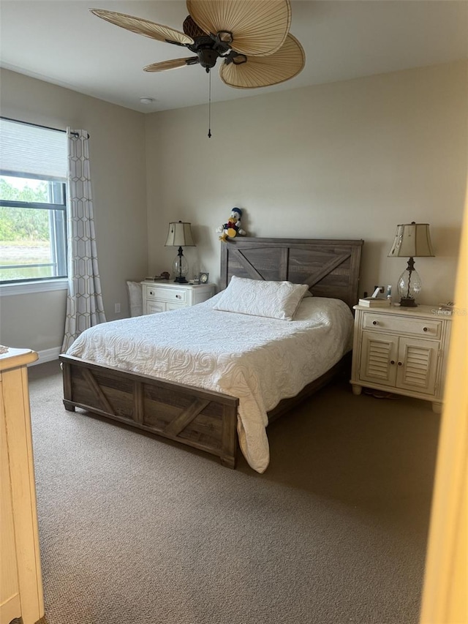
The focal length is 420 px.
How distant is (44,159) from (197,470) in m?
3.38

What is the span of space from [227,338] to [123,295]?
2680 millimetres

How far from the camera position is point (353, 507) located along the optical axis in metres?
2.10

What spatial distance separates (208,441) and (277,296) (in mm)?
1559

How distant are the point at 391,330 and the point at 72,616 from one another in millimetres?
2798

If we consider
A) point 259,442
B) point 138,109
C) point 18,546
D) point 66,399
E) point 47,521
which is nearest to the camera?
point 18,546

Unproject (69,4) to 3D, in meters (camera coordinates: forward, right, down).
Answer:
(2.61, -1.04, -1.94)

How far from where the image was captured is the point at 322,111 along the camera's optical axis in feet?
13.0

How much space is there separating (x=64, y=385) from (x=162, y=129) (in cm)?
340

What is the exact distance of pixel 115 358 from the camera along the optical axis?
285 cm

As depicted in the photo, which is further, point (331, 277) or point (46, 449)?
point (331, 277)

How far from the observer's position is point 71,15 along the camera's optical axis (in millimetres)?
2754

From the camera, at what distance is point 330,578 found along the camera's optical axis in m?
1.67

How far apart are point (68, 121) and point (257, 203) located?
2.12 m

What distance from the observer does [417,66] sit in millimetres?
3459

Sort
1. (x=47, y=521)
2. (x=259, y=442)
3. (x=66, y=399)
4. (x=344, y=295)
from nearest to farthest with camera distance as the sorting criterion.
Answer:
(x=47, y=521) < (x=259, y=442) < (x=66, y=399) < (x=344, y=295)

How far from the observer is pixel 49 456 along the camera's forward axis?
2.53 m

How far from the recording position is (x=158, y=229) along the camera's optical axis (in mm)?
5305

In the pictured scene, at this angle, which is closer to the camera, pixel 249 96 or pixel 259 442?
pixel 259 442

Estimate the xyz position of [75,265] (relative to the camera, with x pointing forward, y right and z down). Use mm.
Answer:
(4359, -1663, -484)

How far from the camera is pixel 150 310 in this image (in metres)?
4.97

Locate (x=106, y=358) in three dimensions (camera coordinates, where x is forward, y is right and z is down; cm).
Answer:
(290, -89, 32)
